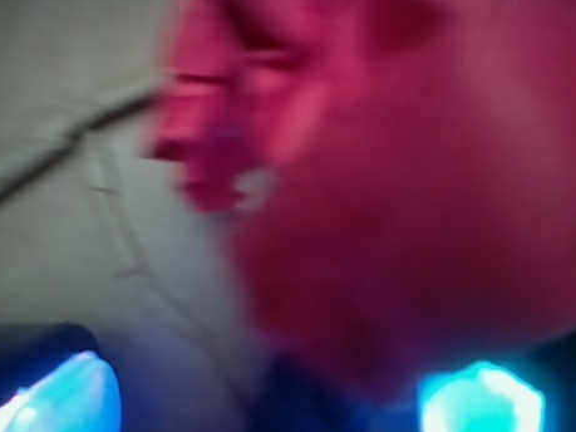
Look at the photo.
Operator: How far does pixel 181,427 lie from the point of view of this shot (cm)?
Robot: 7.1 cm
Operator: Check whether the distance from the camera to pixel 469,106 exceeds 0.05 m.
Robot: nope
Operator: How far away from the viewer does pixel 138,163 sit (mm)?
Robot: 72 mm
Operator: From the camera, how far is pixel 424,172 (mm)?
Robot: 29 mm
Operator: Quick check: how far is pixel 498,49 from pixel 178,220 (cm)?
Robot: 5.7 cm
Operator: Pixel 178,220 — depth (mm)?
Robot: 72 mm
